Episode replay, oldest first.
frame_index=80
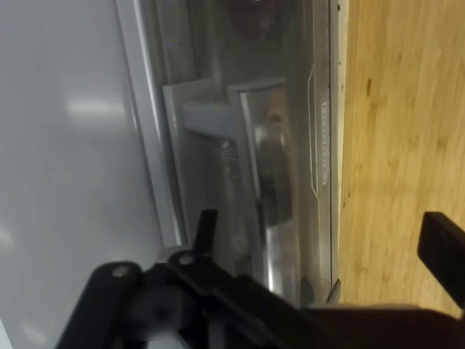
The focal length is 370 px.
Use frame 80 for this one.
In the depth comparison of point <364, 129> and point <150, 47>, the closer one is point <150, 47>.
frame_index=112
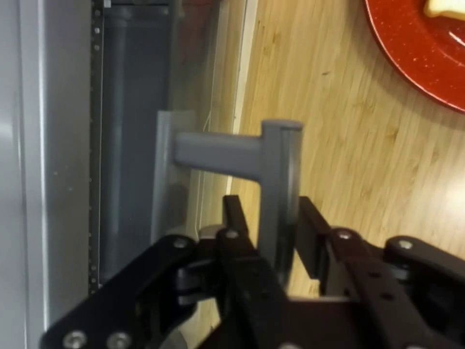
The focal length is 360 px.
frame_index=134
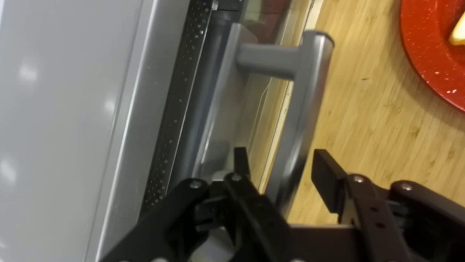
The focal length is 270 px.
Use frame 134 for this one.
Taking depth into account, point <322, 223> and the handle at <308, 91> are 28.5 cm apart.
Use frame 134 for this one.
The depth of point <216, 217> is 11.9 cm.
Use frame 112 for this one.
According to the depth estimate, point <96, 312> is 8.5 cm from the camera.
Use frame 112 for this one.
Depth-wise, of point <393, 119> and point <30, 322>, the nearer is point <30, 322>.
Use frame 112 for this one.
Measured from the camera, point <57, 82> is 14.3 cm away.
